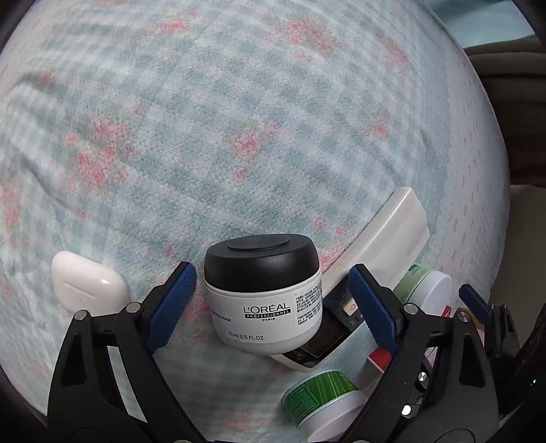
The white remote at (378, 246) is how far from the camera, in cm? About 12.4 centimetres
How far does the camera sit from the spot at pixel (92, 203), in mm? About 85 millimetres
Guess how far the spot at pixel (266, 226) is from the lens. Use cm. About 11.7 centimetres
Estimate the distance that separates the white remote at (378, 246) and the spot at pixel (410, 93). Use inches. About 5.9 inches
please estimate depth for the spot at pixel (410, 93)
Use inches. About 5.8 inches
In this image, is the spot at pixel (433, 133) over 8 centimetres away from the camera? Yes
